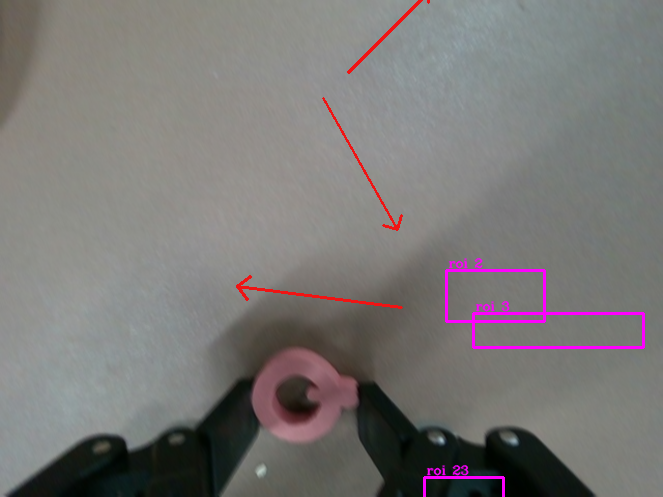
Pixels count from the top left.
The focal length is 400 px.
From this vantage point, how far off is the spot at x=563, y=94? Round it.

0.14 metres

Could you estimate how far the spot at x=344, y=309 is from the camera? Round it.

0.15 metres

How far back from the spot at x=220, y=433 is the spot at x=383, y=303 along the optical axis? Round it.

0.03 metres

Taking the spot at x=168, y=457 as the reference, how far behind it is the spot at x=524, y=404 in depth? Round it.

0.05 metres

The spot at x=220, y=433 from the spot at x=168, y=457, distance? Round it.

0.02 metres

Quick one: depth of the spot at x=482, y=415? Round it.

0.15 metres

